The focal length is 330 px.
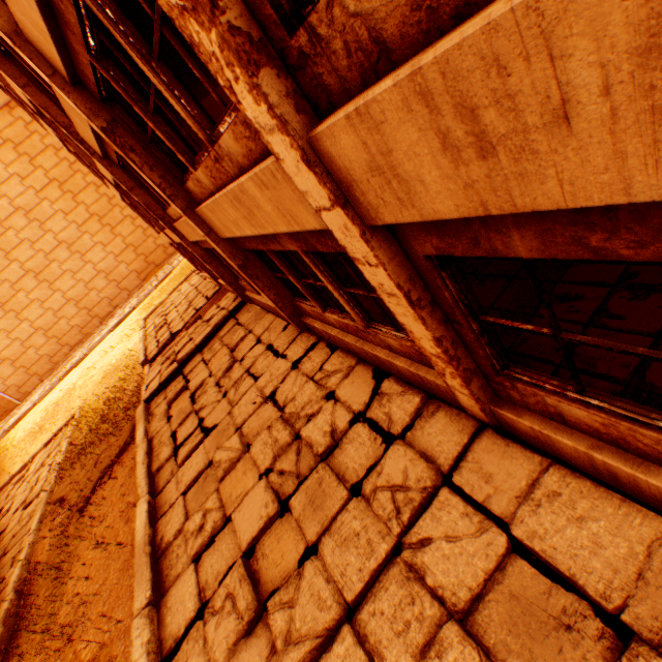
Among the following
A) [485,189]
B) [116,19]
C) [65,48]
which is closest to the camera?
[485,189]

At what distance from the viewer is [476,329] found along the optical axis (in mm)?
2797

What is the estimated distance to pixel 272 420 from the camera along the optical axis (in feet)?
20.2

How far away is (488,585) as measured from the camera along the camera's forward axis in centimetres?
286

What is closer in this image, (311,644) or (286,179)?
(286,179)

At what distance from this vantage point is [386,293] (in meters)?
2.82

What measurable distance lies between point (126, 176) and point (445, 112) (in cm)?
1115

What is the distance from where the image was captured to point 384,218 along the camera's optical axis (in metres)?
2.09

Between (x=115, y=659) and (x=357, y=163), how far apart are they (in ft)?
25.3

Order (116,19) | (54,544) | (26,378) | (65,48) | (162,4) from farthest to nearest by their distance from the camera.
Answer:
1. (26,378)
2. (54,544)
3. (65,48)
4. (116,19)
5. (162,4)

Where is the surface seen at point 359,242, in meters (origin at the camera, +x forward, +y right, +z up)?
(2.42, 0.21, 0.65)

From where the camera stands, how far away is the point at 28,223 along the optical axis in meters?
30.9

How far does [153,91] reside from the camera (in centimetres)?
360

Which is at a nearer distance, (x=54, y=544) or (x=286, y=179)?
(x=286, y=179)

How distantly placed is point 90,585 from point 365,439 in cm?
760

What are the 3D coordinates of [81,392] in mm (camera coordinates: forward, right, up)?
(21359, -16120, -3972)

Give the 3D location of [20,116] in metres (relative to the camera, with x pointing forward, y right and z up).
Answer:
(29.17, -27.39, 18.92)

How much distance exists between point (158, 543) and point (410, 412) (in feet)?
17.1

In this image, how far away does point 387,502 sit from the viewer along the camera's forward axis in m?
3.81

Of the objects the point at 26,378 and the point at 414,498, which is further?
the point at 26,378

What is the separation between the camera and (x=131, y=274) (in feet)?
117

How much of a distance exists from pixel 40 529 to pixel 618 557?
1576 cm

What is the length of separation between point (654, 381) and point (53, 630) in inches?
454
